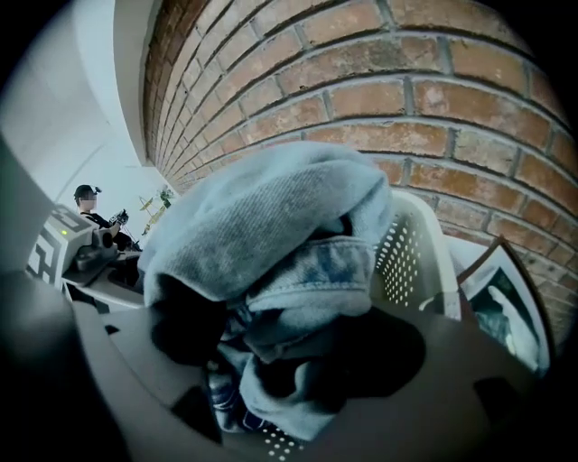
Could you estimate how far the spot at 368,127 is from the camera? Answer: 15.5 centimeters.
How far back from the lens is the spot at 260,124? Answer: 24.9 centimeters.
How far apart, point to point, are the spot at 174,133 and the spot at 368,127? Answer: 77.6 centimeters.
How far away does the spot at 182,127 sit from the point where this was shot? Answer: 39.0 centimeters.
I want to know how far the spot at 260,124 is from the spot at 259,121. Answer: 0.6 centimeters.
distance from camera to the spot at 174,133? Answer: 45.8 centimeters.
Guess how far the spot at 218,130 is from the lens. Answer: 32.4 centimeters.
